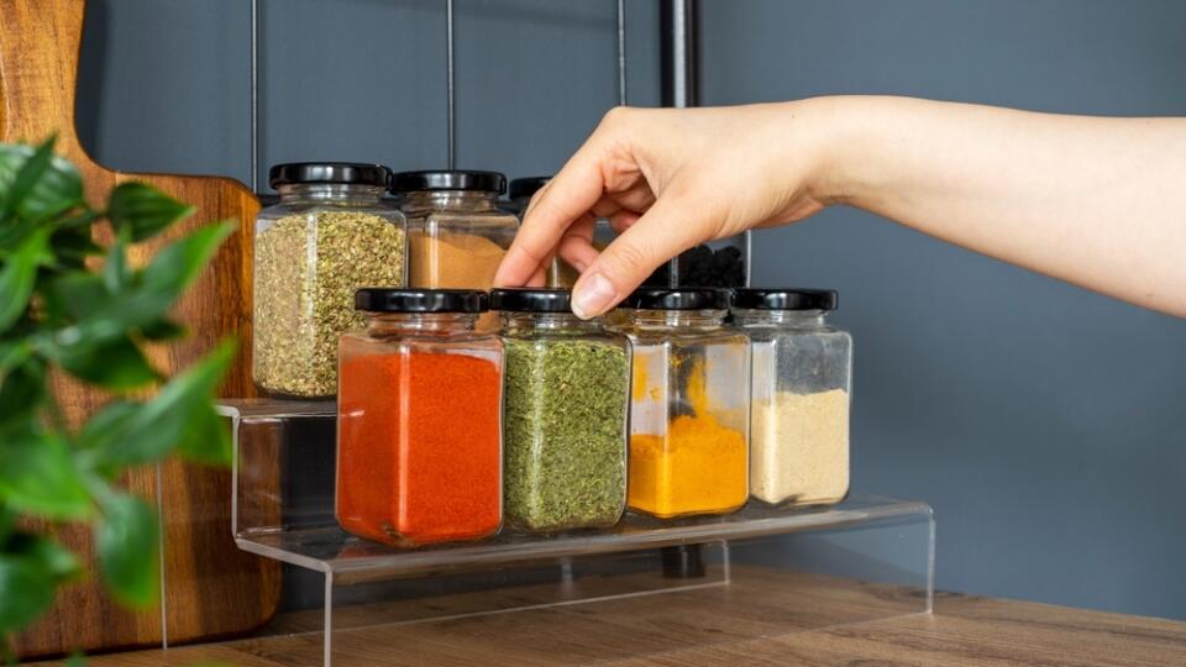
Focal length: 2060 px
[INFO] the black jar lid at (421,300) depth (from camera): 30 in
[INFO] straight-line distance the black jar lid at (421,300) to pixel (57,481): 15 in
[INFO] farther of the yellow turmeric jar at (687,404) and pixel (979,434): Pixel (979,434)
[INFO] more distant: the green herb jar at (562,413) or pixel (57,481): The green herb jar at (562,413)
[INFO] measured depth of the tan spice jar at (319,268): 33 in
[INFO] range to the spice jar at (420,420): 31 in
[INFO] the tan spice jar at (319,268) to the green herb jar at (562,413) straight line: 5 in
